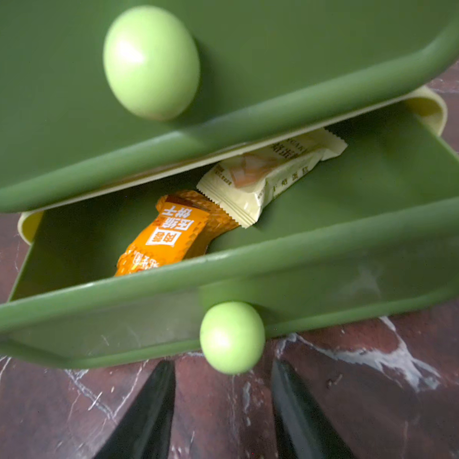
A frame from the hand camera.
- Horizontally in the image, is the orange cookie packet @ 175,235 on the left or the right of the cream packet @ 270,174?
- left
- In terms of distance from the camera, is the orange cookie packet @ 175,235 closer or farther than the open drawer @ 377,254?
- farther
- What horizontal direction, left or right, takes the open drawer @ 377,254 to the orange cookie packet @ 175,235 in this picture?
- left
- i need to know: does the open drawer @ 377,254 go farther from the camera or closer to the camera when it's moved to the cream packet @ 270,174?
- farther
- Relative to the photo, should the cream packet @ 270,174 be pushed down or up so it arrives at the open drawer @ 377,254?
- down
